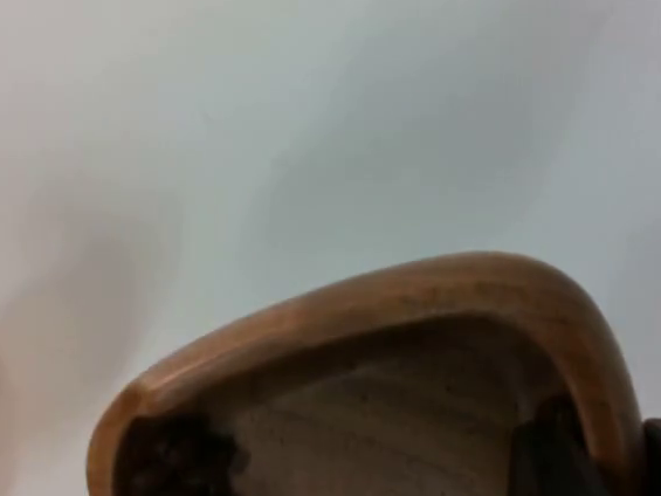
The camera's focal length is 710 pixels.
Along the camera's viewing axis, point (16, 57) is thirty-four centimetres out.
The camera is separated from point (69, 103) by thirty-four centimetres.
The camera's distance to point (414, 243) comes out to thirty-two centimetres.
Point (591, 288) is at a depth of thirty-one centimetres.
The Euclidean distance from point (414, 243) to point (139, 95) measures fifteen centimetres.
